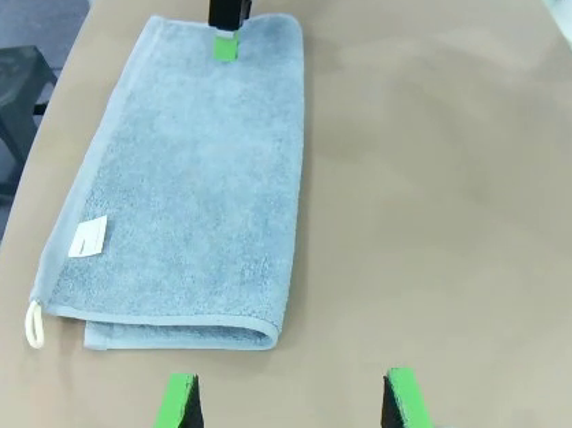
camera range gap point (236,70) over point (144,233): 10.2cm
camera range gap point (179,85) over point (412,324): 12.7cm
camera range gap point (351,99) over point (539,401): 15.3cm
depth at point (201,293): 34.7cm
range point (144,233) to point (179,85): 16.6cm
spatial distance point (236,70) to point (201,293): 23.7cm
